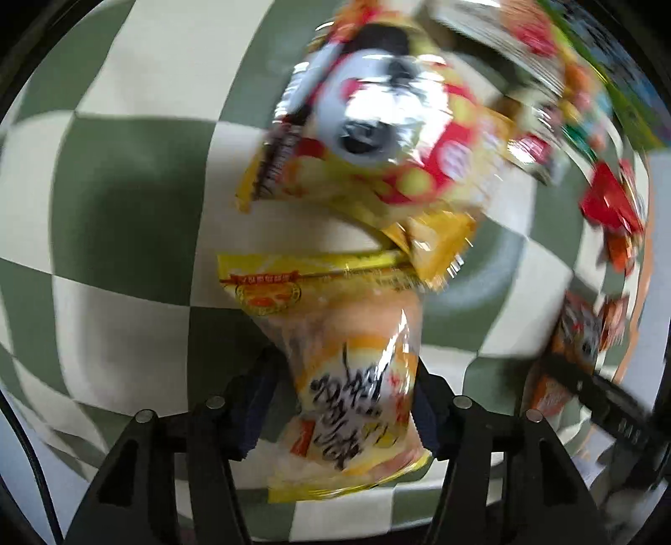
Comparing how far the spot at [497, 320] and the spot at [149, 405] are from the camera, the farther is the spot at [497, 320].
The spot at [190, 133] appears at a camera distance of 2.8 inches.
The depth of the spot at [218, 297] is 3.7 inches.
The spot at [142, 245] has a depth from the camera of 3.2 inches.
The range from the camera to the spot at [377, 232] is 3.8 inches.
